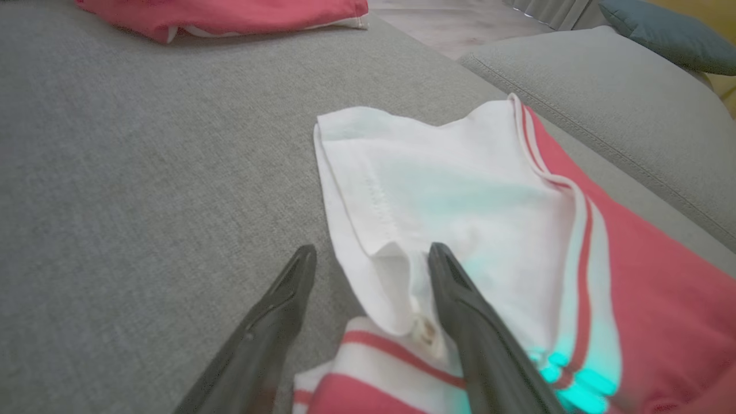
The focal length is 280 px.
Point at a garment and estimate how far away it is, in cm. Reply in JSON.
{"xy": [210, 18], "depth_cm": 16.2}
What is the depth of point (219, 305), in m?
0.086
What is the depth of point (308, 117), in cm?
14.8
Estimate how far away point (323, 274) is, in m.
0.099
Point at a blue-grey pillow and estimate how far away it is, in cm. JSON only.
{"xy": [665, 30], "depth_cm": 97.5}
